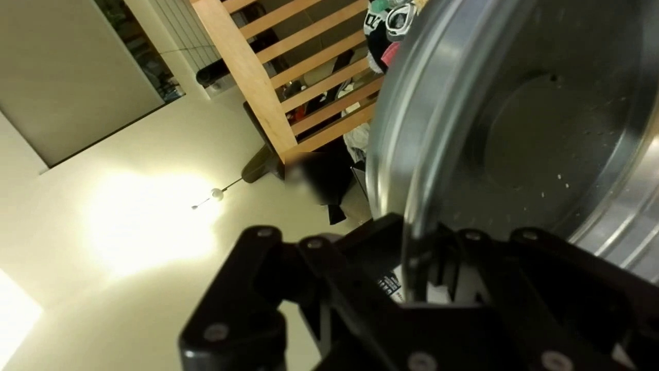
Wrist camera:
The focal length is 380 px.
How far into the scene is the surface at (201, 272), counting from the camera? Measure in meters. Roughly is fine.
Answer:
3.2
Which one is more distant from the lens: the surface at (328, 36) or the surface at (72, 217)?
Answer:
surface at (72, 217)
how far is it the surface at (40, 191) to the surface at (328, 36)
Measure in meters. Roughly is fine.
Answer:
3.4
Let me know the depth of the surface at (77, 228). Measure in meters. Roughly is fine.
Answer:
3.4
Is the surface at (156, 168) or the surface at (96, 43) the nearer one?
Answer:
surface at (96, 43)
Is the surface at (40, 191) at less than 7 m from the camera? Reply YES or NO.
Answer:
YES.
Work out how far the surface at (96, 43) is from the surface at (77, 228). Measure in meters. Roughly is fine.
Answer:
1.6
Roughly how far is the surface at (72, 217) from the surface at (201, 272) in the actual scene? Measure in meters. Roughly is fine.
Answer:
1.3
